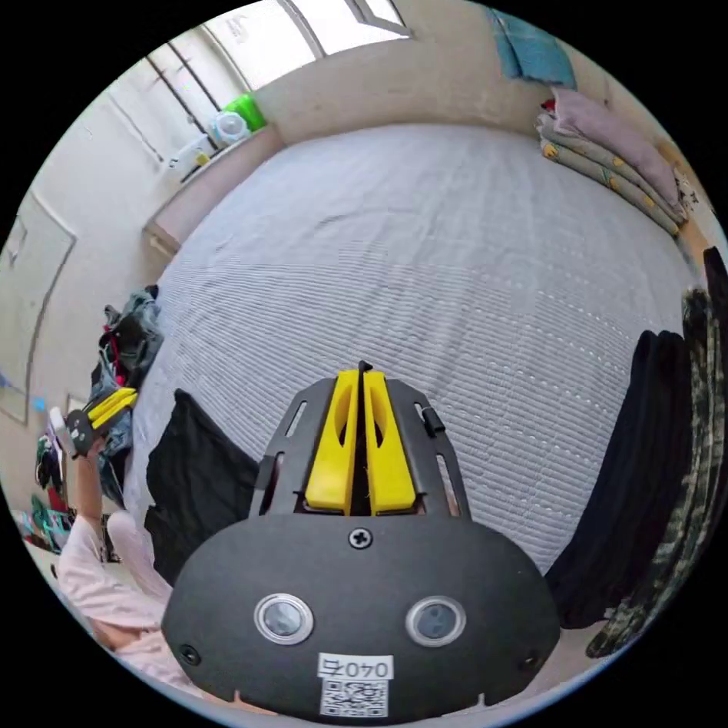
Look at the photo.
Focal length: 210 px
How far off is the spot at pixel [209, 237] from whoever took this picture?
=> About 812 mm from the camera.
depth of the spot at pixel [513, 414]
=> The camera is 243 mm from the spot at pixel [513, 414].
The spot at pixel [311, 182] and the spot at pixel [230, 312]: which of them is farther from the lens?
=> Probably the spot at pixel [311, 182].
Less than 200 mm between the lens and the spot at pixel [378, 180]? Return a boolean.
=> False
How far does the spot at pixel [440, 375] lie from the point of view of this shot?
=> Around 292 mm.
